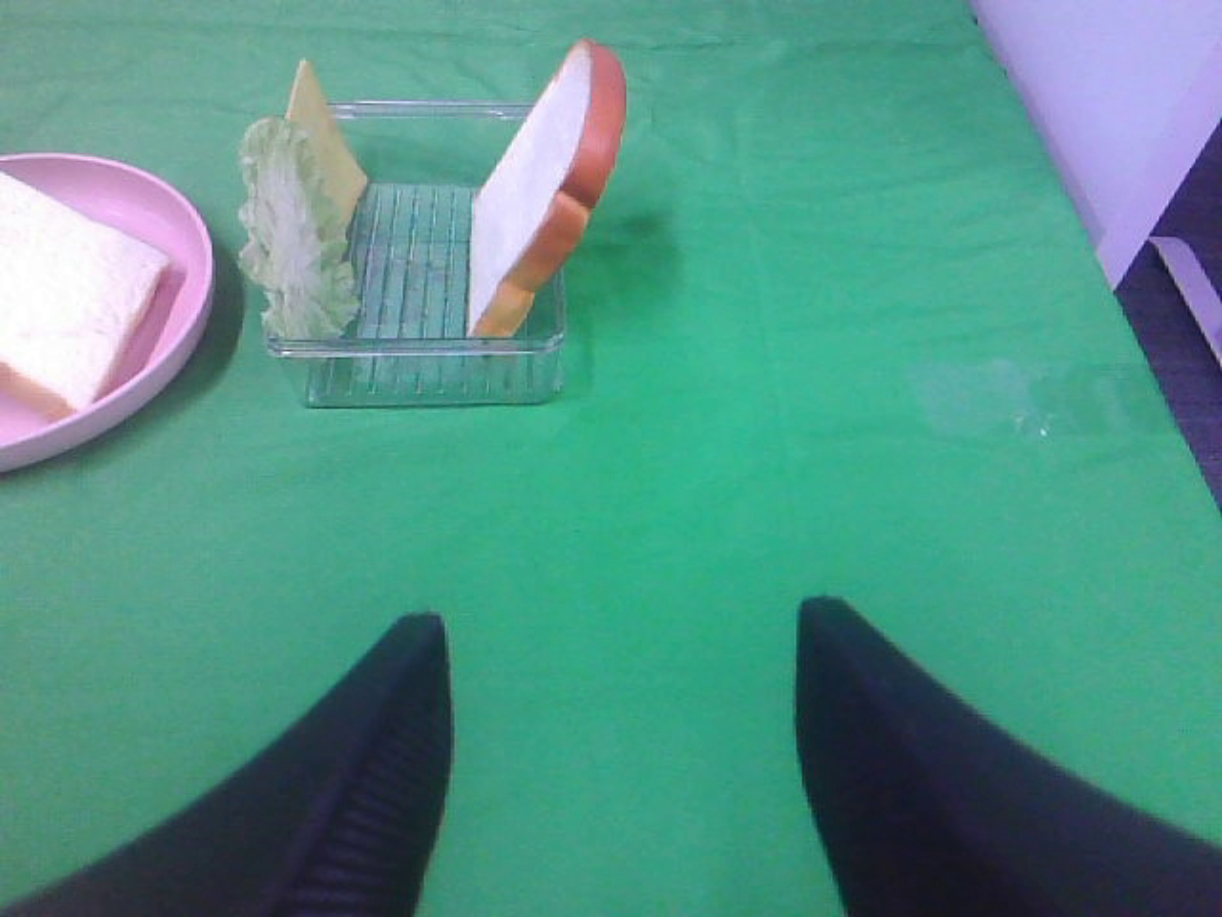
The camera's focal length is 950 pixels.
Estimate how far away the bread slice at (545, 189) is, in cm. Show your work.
Real span ≈ 13.9 cm
Edge pixels: (468, 310), (622, 71)
Span in pixels = sqrt((622 - 468)^2 + (310 - 71)^2) = 284 px
Distance from the camera = focal length * real span / span in pixels = 950 * 13.9 / 284 = 46.5 cm
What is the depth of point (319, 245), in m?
0.480
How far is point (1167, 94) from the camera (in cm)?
53.4
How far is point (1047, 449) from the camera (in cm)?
46.2
